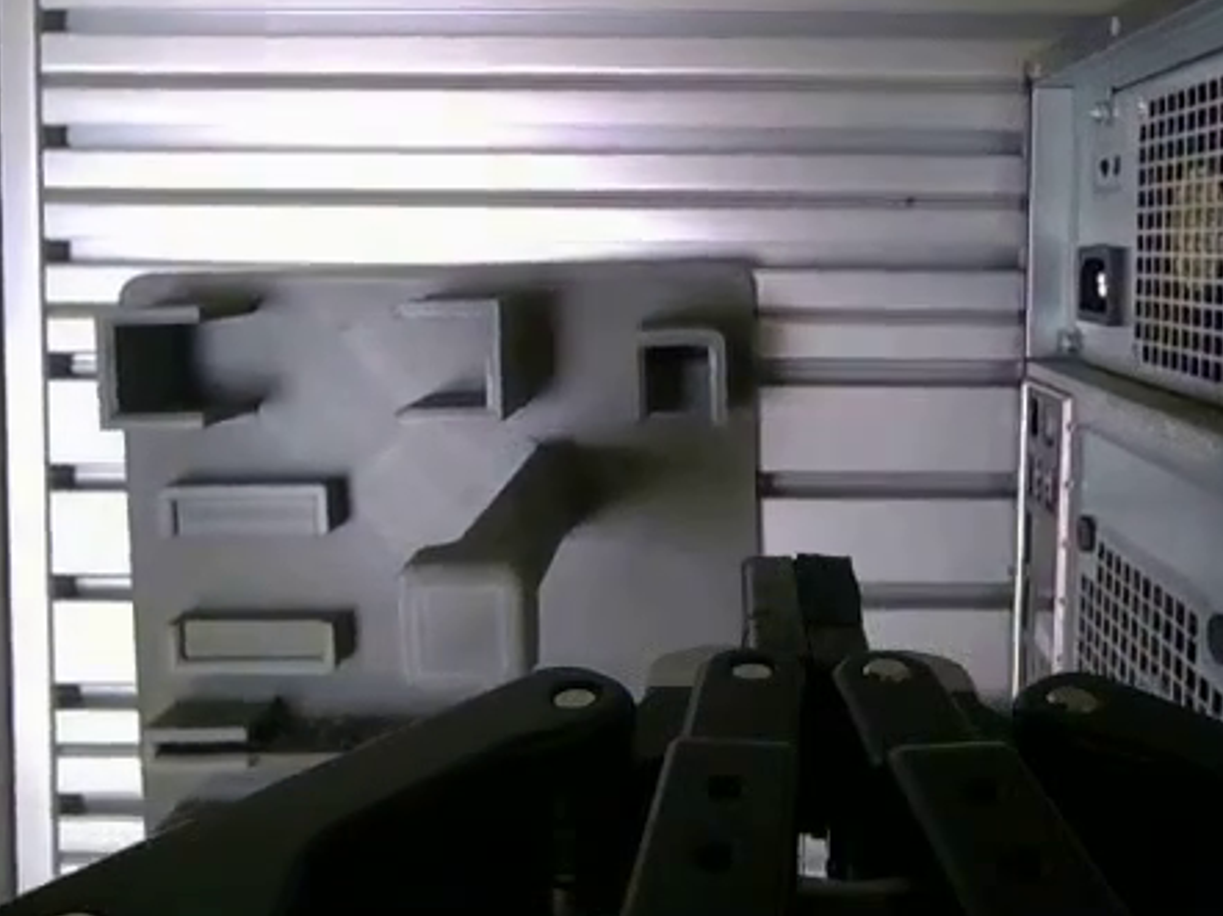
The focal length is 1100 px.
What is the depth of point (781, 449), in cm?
37.8
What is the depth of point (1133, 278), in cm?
31.0
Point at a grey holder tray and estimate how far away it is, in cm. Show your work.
Pixel: (416, 488)
Endpoints: (135, 548), (757, 532)
Size in pixels = √((757 − 135)² + (548 − 532)²) = 622 px
True size ≈ 21.5 cm
Distance from the camera = focal length × true size ÷ size in pixels = 1100 × 21.5 ÷ 622 = 38.0 cm
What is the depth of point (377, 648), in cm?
37.5
